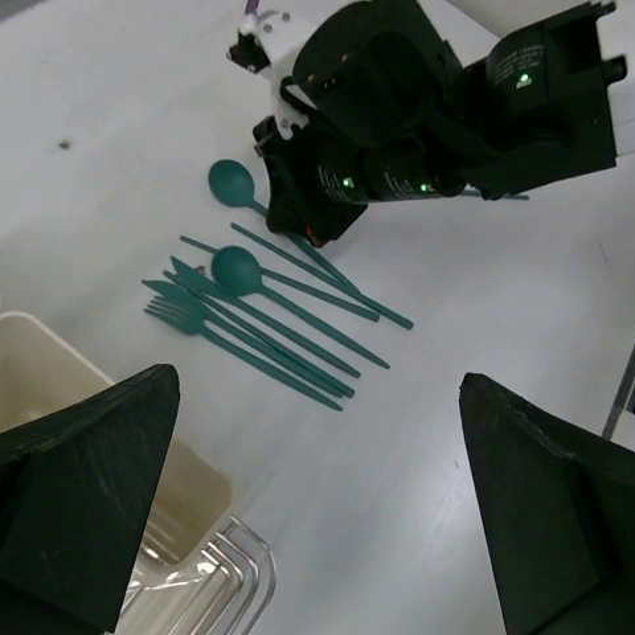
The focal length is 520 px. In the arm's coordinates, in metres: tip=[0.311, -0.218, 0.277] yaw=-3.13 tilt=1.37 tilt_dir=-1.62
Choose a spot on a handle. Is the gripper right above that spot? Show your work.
Handle: pixel (324, 327)
Going straight down, the gripper lands at: (238, 505)
Offset right in the image ≈ 0.060 m
Offset up in the image ≈ 0.149 m
Image right, in the arm's axes = (cos(yaw), sin(yaw)) = (cos(-3.13), sin(-3.13)) = (-1.000, -0.012)
Image up, in the arm's axes = (-sin(yaw), cos(yaw)) = (0.012, -1.000)
Move = offset right × image right + offset up × image up = 0.060 × (-1.000, -0.012) + 0.149 × (0.012, -1.000) = (-0.058, -0.150) m
Goal = tip + move = (0.311, -0.218) + (-0.058, -0.150) = (0.253, -0.368) m
Length of the move = √((-0.058)² + (-0.150)²) = 0.161 m
Lined up (within 0.02 m)? 0.161 ≥ 0.02, so no
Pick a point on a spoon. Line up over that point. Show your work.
Spoon: pixel (236, 270)
Going straight down, the gripper lands at: (238, 505)
Offset right in the image ≈ -0.020 m
Offset up in the image ≈ 0.186 m
Image right, in the arm's axes = (cos(yaw), sin(yaw)) = (cos(-3.13), sin(-3.13)) = (-1.000, -0.012)
Image up, in the arm's axes = (-sin(yaw), cos(yaw)) = (0.012, -1.000)
Move = offset right × image right + offset up × image up = -0.020 × (-1.000, -0.012) + 0.186 × (0.012, -1.000) = (0.022, -0.186) m
Goal = tip + move = (0.311, -0.218) + (0.022, -0.186) = (0.333, -0.404) m
Length of the move = √(0.022² + (-0.186)²) = 0.187 m
Lined up already (within 0.02 m)? 0.187 ≥ 0.02, so no
